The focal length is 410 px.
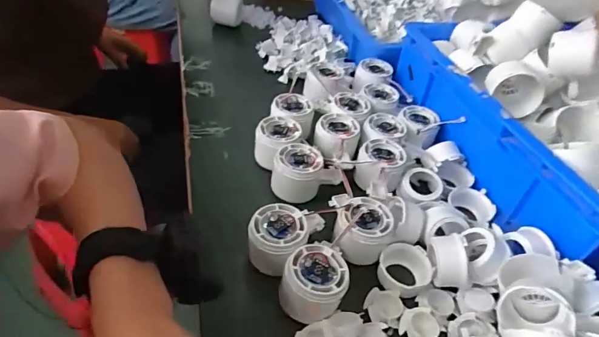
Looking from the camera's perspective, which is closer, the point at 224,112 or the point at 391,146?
the point at 391,146

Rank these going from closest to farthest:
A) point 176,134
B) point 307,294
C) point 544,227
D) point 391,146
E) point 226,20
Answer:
point 307,294, point 544,227, point 391,146, point 176,134, point 226,20

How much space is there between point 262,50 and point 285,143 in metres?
0.305

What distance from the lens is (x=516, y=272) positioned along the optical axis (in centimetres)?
38.7

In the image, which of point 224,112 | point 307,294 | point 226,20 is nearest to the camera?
point 307,294

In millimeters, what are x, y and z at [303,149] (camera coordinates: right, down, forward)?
(5, -23, 496)

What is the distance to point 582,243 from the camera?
0.387 m

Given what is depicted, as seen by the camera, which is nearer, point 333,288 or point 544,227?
point 333,288

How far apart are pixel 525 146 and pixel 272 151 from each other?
28.3cm

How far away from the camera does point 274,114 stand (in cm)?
54.1

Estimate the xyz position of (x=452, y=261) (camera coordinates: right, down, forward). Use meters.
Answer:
(0.151, 0.092, 0.407)

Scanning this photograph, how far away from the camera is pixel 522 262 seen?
38.9 cm

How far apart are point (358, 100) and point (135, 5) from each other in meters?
0.948

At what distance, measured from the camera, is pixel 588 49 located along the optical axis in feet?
1.571

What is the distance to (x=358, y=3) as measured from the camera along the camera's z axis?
755 mm

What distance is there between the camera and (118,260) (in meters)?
0.271

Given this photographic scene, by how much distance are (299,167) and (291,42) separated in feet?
1.220

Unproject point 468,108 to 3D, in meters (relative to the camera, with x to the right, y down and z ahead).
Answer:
(0.210, -0.074, 0.513)

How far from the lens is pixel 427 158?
0.533m

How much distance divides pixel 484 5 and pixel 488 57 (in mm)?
137

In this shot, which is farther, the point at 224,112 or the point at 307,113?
the point at 224,112

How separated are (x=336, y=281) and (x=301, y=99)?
28.6cm

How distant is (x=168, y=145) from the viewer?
683mm
